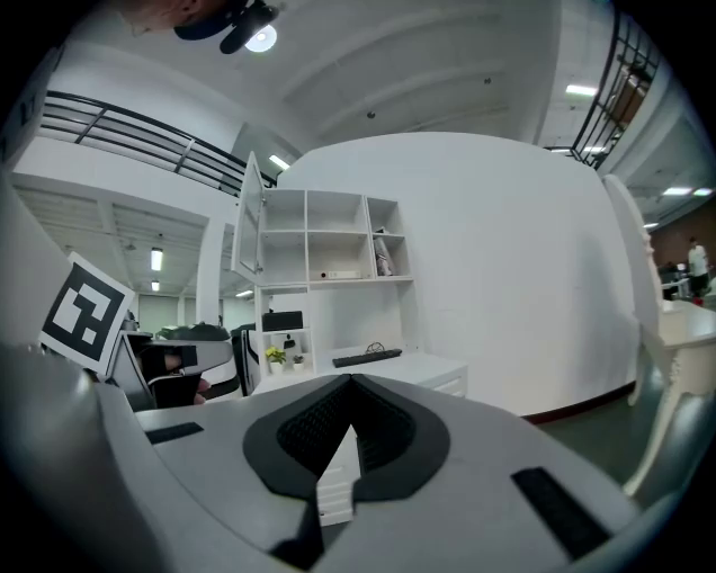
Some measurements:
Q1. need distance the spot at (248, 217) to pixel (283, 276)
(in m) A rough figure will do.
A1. 0.49 m.

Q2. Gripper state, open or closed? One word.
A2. Closed

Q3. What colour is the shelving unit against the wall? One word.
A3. White

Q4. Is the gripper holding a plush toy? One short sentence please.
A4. No, there's no plush toy in the gripper.

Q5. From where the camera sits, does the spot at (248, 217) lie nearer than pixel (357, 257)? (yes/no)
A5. Yes.

